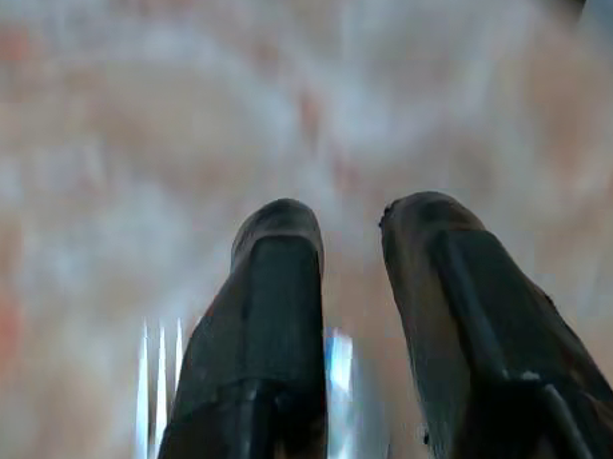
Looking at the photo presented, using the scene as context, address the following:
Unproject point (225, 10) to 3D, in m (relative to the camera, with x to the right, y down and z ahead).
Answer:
(-0.063, -0.170, 0.405)

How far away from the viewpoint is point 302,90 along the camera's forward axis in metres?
0.319

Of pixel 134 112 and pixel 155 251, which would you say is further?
pixel 134 112

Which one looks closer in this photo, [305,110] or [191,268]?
[191,268]

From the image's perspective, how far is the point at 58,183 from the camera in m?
0.267

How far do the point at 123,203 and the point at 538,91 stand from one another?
23.7 centimetres

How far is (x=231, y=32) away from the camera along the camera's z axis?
378mm

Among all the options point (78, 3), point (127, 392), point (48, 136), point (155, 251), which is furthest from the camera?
point (78, 3)

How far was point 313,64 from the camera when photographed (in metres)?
0.340

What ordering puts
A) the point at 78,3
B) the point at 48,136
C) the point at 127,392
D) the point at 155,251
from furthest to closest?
the point at 78,3 → the point at 48,136 → the point at 155,251 → the point at 127,392

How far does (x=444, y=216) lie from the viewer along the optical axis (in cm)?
8.3

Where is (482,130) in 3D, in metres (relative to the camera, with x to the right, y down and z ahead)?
(0.093, -0.053, 0.287)

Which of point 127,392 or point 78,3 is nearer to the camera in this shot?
point 127,392

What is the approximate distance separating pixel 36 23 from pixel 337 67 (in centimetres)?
25.0

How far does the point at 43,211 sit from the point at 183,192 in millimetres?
68

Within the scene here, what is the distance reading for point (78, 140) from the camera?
292 millimetres

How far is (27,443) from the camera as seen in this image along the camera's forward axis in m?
0.178

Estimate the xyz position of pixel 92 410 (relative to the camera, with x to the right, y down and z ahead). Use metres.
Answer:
(-0.074, 0.062, 0.184)

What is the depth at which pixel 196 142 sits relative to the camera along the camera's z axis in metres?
0.287

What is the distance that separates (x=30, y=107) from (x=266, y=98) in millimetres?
147

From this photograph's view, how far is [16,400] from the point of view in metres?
0.188

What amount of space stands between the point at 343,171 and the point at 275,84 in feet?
0.299

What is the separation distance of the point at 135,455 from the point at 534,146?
0.230 meters
